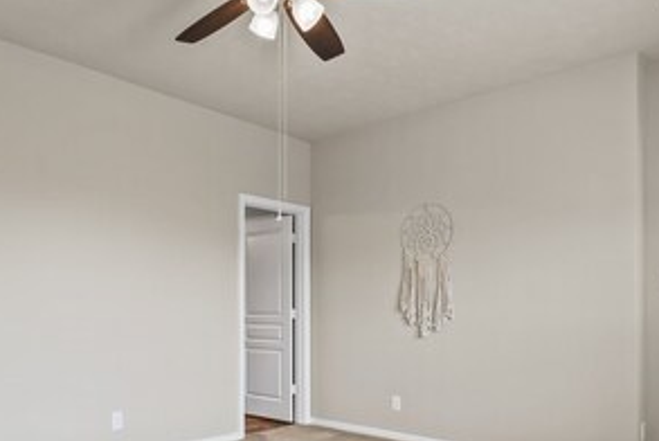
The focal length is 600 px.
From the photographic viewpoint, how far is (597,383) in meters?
4.06

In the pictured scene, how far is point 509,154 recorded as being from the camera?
467cm

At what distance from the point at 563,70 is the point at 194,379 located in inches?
137

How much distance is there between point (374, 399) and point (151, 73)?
3.18 metres

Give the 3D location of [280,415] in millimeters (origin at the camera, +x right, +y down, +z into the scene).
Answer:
(-499, 1935, 5697)

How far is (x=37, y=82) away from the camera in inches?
153

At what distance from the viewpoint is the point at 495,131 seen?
15.6ft

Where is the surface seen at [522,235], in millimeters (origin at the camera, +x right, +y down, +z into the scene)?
(1372, 142, 4523)

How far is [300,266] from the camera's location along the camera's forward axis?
228 inches

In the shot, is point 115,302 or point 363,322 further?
point 363,322

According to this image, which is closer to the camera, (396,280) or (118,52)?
(118,52)

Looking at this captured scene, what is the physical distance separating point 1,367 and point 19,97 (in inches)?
66.6

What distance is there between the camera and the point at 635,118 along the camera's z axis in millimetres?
4145

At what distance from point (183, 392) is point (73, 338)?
1.04 m

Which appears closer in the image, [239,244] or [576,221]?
[576,221]

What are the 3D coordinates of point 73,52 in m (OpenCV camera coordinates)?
(-1.66, -1.05, 3.92)

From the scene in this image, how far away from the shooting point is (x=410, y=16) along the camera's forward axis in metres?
3.60

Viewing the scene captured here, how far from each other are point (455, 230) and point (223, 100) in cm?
208

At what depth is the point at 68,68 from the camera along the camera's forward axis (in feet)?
13.3

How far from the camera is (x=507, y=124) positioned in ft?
15.4

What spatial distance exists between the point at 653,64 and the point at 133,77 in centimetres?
351
